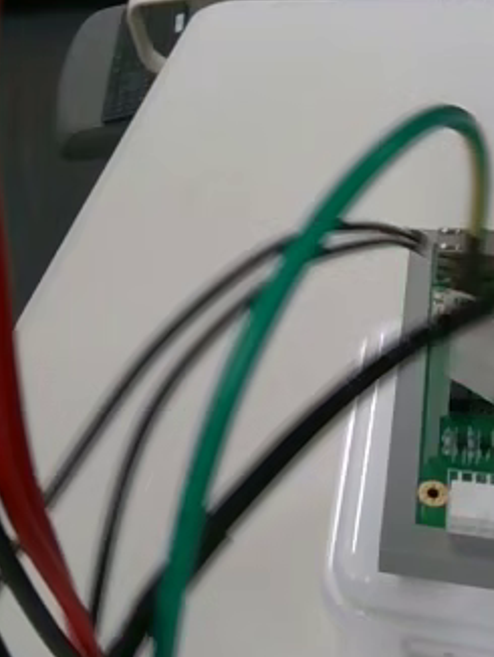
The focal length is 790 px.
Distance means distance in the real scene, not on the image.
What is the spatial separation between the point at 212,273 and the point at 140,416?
13.7 cm

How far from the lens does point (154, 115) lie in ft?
2.44

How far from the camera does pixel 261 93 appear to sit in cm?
75.2

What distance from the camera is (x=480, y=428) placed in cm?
27.2

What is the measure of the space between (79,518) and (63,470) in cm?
3.0

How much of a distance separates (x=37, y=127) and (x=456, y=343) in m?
2.13

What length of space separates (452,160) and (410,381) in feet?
1.29

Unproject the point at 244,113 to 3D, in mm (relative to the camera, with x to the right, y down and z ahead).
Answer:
(-2, -196, 727)

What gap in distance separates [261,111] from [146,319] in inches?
10.99

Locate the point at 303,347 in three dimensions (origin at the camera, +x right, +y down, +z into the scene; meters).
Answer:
(0.035, 0.012, 0.505)

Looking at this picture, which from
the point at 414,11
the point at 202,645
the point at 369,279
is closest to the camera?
the point at 202,645

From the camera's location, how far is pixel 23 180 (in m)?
2.04

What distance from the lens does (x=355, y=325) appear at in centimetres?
51.4

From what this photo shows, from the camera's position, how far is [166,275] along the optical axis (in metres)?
0.57

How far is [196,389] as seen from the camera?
48.9cm

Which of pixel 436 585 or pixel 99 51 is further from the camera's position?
pixel 99 51

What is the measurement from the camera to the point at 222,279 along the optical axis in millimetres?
548

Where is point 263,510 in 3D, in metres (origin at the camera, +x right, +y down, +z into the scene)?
(0.008, 0.098, 0.423)

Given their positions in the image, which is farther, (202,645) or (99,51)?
(99,51)

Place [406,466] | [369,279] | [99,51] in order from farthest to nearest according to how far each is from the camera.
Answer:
[99,51] → [369,279] → [406,466]

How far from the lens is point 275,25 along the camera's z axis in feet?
2.83

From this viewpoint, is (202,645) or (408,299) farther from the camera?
(202,645)

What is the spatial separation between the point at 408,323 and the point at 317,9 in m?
0.67
